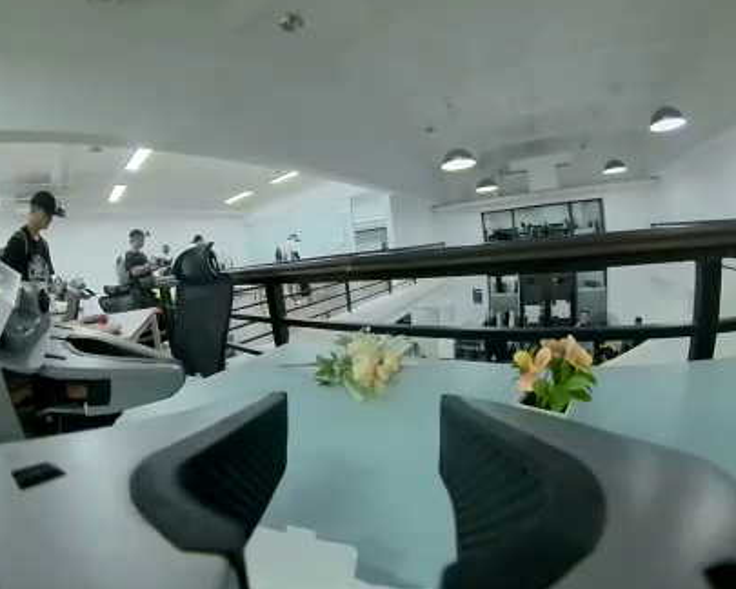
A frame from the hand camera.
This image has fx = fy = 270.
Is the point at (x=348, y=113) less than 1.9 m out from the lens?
no
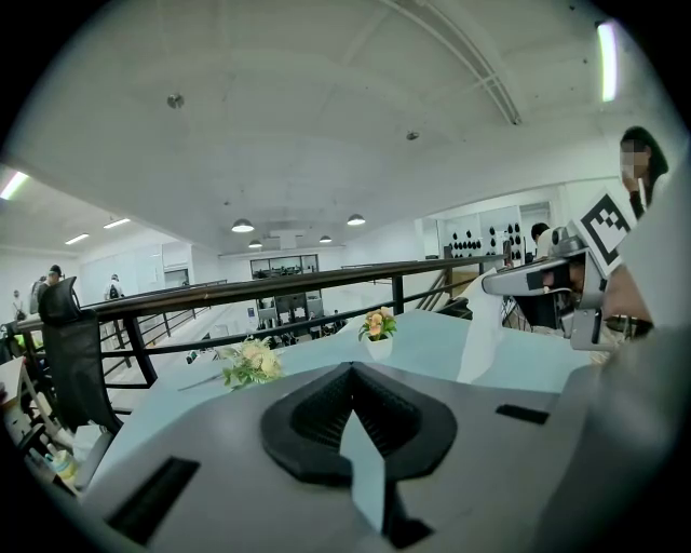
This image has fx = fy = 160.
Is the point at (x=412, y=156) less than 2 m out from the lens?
no
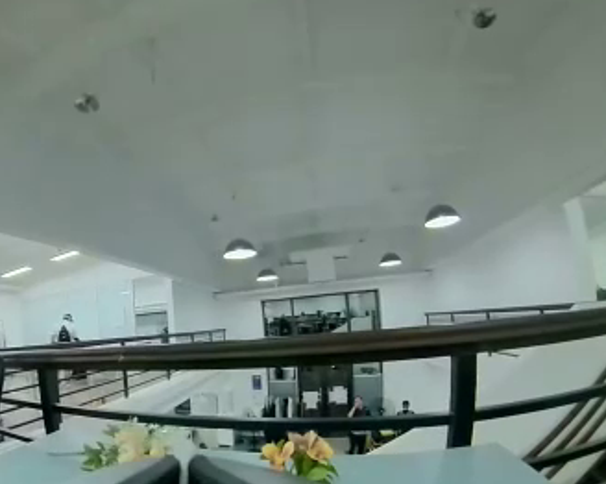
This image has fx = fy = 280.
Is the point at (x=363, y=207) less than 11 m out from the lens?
yes
